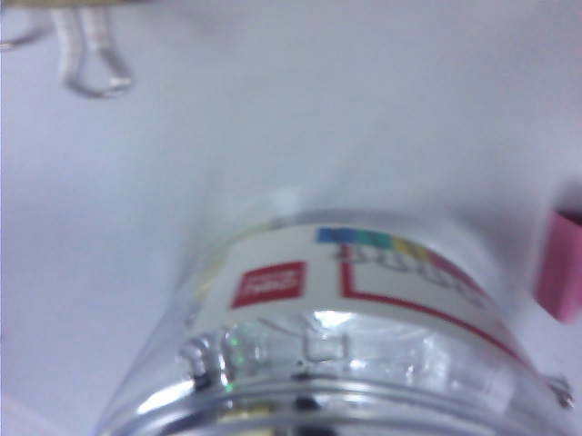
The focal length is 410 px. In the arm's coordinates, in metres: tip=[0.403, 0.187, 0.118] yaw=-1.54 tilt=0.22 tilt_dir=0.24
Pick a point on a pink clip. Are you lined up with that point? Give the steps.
Pink clip: at (560, 276)
Going straight down, the gripper lands at: (271, 313)
Error right in the image ≈ 0.073 m
Error up in the image ≈ 0.020 m
Image right, in the arm's axes = (cos(yaw), sin(yaw)) = (cos(-1.54), sin(-1.54)) = (0.031, -1.000)
Image up, in the arm's axes = (-sin(yaw), cos(yaw)) = (1.000, 0.031)
Move = error right * image right + error up * image up = 0.073 * (0.031, -1.000) + 0.020 * (1.000, 0.031) = (0.022, -0.072) m
New position = tip + move = (0.403, 0.187) + (0.022, -0.072) = (0.425, 0.115) m
Length of the move = sqrt(0.022^2 + (-0.072)^2) = 0.075 m
Lined up (within 0.02 m)? 0.075 >= 0.02, so no
